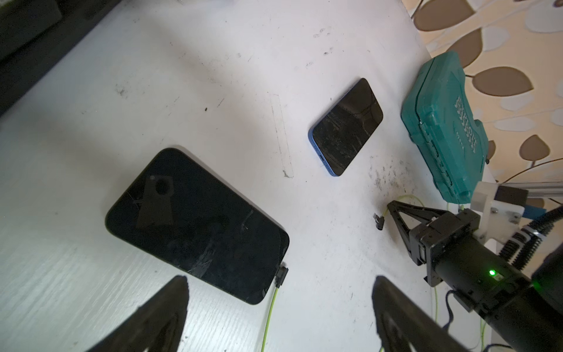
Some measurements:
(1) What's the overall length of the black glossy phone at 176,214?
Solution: My estimate is 146 mm.
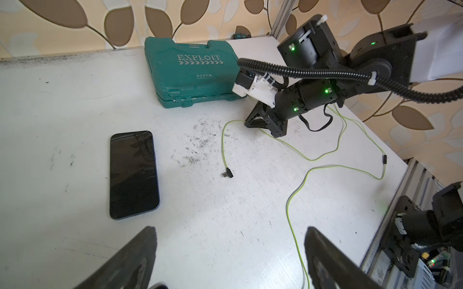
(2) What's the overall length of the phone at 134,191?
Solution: My estimate is 145 mm.
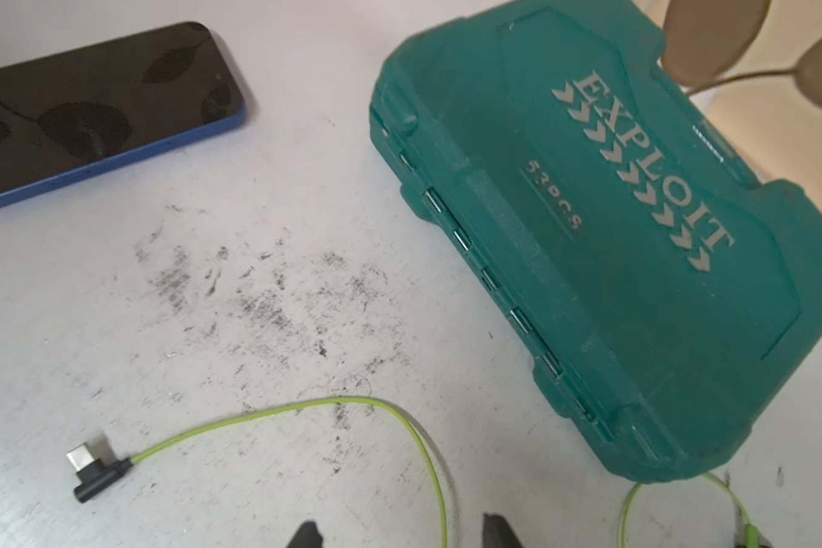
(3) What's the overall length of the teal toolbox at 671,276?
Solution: My estimate is 241 mm.
